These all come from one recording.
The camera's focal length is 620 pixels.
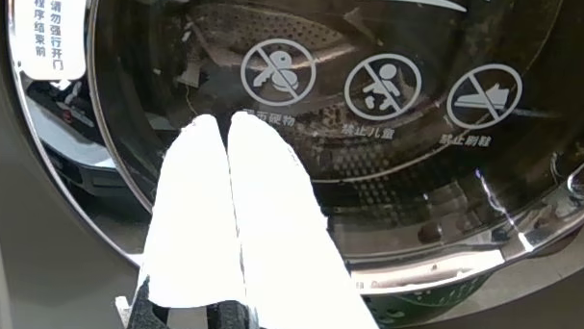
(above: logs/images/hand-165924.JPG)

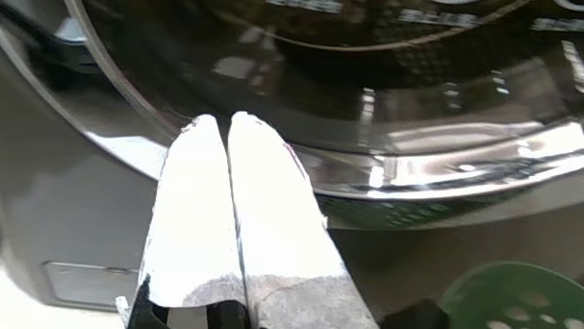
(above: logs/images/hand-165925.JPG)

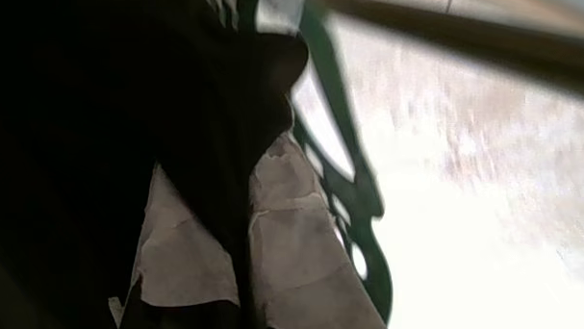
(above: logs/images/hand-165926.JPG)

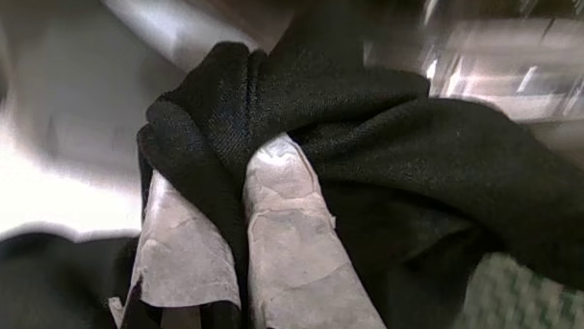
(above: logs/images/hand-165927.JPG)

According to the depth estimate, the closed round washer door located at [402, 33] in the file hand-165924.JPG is 17.3 inches from the camera.
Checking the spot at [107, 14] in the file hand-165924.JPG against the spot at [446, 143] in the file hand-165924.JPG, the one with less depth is the spot at [107, 14] in the file hand-165924.JPG.
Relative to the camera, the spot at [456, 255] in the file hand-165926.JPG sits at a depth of 30.9 inches.
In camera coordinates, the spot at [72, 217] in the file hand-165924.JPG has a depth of 20.2 inches.
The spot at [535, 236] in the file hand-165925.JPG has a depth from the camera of 24.2 inches.
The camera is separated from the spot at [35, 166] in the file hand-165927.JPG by 28.5 inches.
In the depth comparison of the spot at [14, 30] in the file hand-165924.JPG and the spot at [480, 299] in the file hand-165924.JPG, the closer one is the spot at [14, 30] in the file hand-165924.JPG.
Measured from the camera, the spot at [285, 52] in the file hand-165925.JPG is 15.0 inches away.
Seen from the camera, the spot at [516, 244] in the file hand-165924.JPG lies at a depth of 22.3 inches.
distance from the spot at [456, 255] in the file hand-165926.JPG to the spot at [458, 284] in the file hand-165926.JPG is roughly 1.6 inches
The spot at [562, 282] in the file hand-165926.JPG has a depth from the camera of 33.3 inches.
